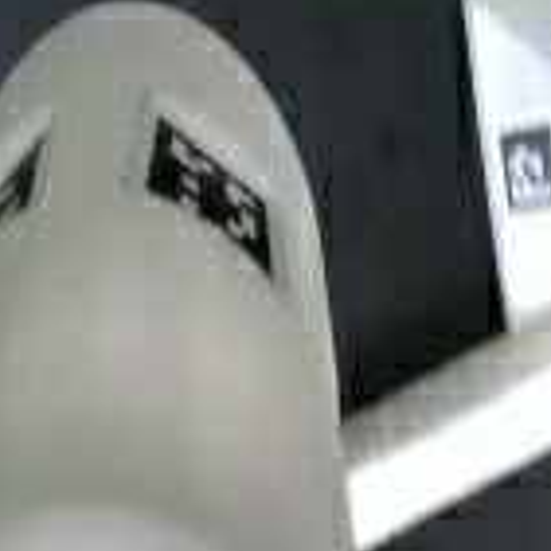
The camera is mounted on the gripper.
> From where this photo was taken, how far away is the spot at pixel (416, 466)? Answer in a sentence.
Relative to the camera, the spot at pixel (416, 466) sits at a depth of 248 millimetres.
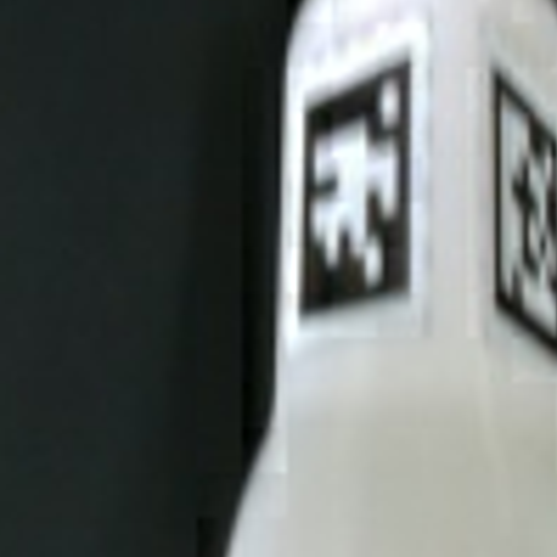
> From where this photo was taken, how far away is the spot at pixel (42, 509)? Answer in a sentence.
Relative to the camera, the spot at pixel (42, 509) sits at a depth of 159 millimetres.
